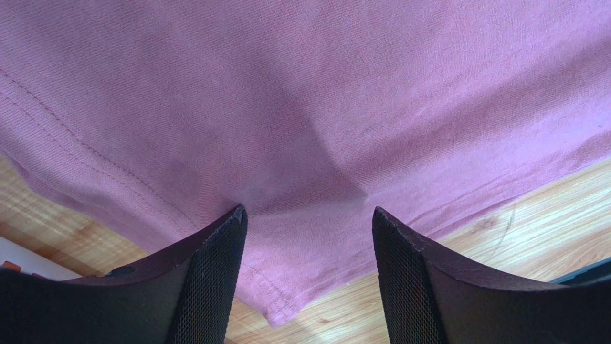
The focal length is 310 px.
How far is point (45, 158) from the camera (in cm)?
11.6
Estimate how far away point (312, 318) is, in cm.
22.4
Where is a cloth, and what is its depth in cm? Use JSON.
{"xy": [312, 110], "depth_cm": 12.6}
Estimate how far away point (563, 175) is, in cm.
17.3
